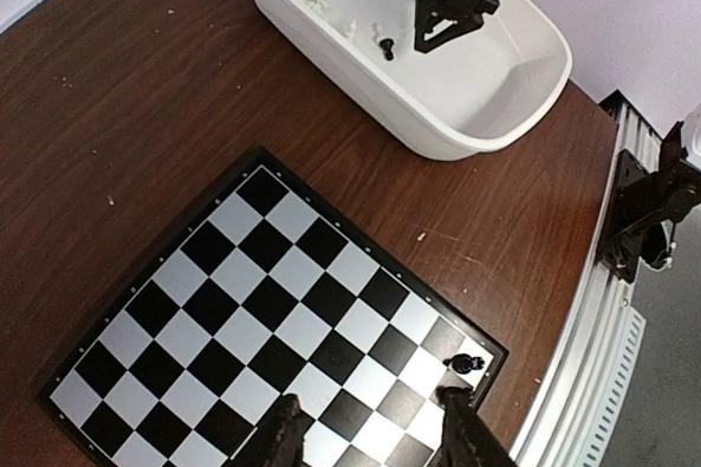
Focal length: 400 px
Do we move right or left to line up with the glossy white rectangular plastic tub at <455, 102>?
Right
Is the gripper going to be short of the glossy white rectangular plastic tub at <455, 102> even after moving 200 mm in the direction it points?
Yes
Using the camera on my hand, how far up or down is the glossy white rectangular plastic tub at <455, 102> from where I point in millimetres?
19 mm up
